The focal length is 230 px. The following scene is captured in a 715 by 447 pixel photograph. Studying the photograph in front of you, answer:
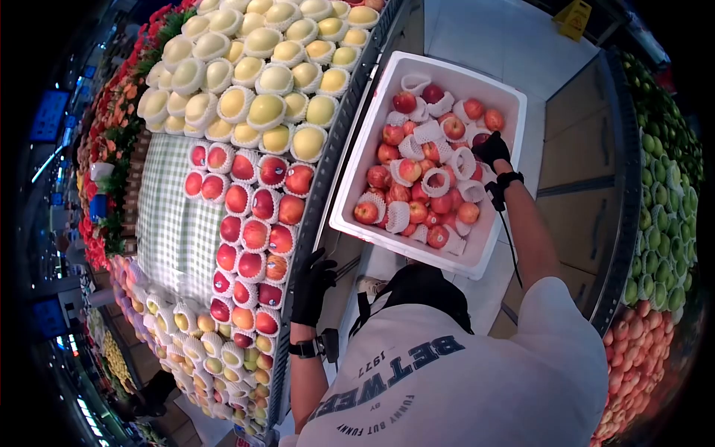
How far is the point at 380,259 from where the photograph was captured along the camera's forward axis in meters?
1.536

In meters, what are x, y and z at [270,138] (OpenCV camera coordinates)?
(-0.243, -0.241, 0.508)

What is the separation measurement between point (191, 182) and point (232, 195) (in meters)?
0.157

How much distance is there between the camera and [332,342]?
429mm

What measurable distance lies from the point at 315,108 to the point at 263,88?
14.9 centimetres

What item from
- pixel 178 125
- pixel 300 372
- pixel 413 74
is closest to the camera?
pixel 300 372

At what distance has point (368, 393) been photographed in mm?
243

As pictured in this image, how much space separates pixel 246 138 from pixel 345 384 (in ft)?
1.925

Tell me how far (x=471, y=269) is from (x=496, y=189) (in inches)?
9.15

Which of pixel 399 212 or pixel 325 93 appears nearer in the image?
pixel 325 93

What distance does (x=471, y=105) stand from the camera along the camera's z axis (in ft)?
2.097

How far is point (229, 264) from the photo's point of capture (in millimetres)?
572

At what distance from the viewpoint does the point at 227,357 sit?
561mm

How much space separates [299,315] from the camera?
1.368 ft

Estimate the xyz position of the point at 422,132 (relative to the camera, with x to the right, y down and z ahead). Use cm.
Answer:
(17.8, -32.3, 67.1)

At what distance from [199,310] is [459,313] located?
0.830m

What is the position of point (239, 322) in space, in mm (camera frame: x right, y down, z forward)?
(-391, 270, 589)

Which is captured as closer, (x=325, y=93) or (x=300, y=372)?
(x=300, y=372)

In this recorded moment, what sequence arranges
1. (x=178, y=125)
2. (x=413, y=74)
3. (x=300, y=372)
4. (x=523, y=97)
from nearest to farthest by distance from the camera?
1. (x=300, y=372)
2. (x=178, y=125)
3. (x=523, y=97)
4. (x=413, y=74)

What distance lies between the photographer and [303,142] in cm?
52.2

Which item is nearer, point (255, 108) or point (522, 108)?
point (255, 108)

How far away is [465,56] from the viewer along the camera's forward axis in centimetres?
125.1

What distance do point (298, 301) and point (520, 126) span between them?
756 millimetres
